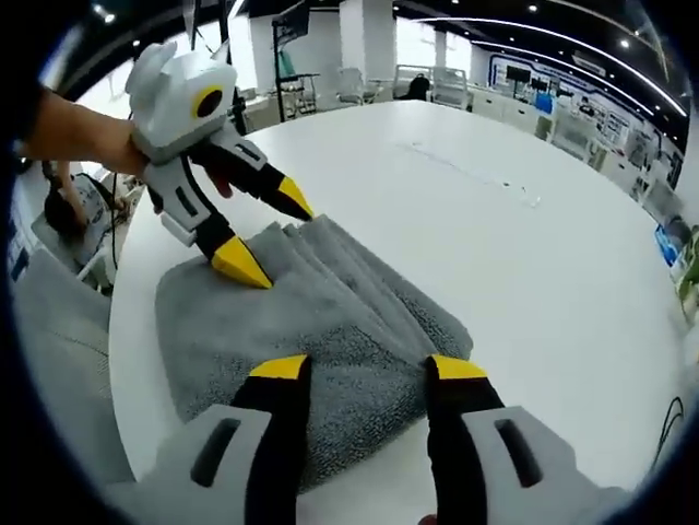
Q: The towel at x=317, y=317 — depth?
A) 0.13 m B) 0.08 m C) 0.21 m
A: A
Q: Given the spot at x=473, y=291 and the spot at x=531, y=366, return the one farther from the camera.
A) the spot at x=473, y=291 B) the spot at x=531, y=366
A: A
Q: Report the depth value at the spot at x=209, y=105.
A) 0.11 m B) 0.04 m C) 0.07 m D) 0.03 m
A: A
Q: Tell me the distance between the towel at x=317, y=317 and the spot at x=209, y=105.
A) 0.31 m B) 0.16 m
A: B
